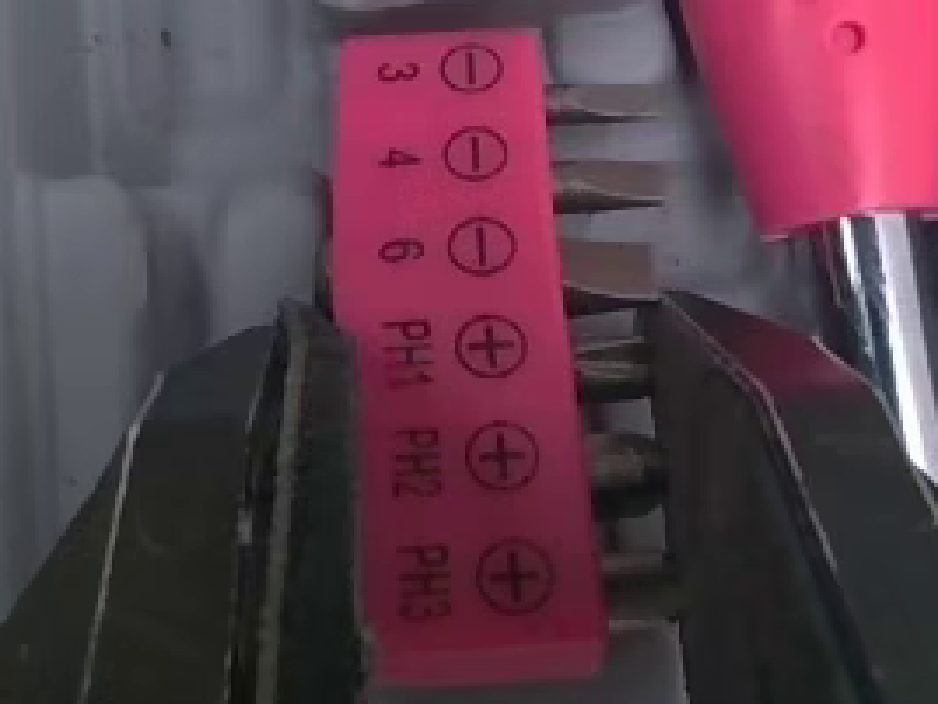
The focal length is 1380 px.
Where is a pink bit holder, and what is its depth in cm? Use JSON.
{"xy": [467, 376], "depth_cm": 9.8}
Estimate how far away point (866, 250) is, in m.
0.100
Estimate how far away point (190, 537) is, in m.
0.068
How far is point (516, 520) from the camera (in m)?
0.095
